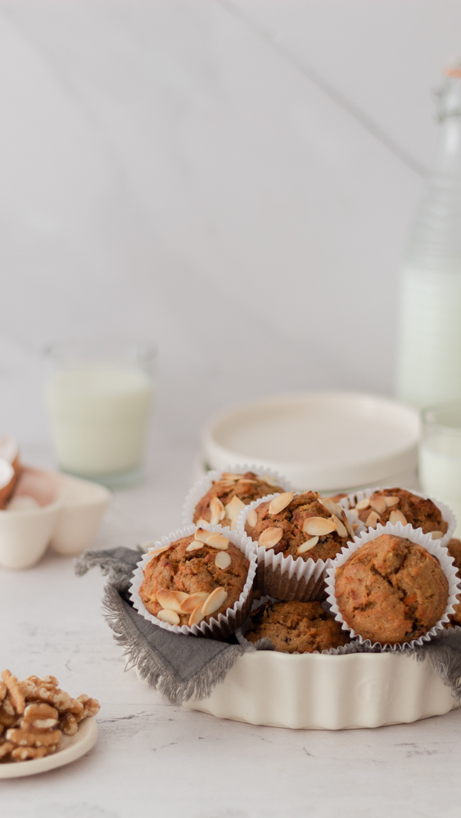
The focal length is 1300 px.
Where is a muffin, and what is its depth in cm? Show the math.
Position in the image: (390, 591)
Endpoints: (335, 589), (447, 591)
Size in pixels = sqrt((447 - 335)^2 + (591 - 589)^2) = 112 px
Real size: about 5.7 cm
Distance = focal length * real size / size in pixels = 1300 * 5.7 / 112 = 66.2 cm
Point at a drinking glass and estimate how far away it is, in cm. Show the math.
Position in the image: (101, 408)
Endpoints: (99, 339), (106, 485)
Size in pixels = sqrt((106 - 99)^2 + (485 - 339)^2) = 146 px
Real size: about 11.3 cm
Distance = focal length * real size / size in pixels = 1300 * 11.3 / 146 = 100.6 cm
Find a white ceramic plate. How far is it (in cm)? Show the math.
Position in the image: (320, 438)
Endpoints: (204, 433), (417, 443)
Size in pixels = sqrt((417 - 204)^2 + (443 - 433)^2) = 213 px
Real size: about 15.7 cm
Distance = focal length * real size / size in pixels = 1300 * 15.7 / 213 = 95.8 cm
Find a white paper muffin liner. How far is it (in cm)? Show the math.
Position in the image: (222, 619)
Endpoints: (128, 590), (251, 585)
Size in pixels = sqrt((251 - 128)^2 + (590 - 585)^2) = 123 px
Real size: about 6.4 cm
Distance = focal length * real size / size in pixels = 1300 * 6.4 / 123 = 67.6 cm
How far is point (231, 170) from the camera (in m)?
1.043
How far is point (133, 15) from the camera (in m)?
1.002
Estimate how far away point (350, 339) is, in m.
1.084
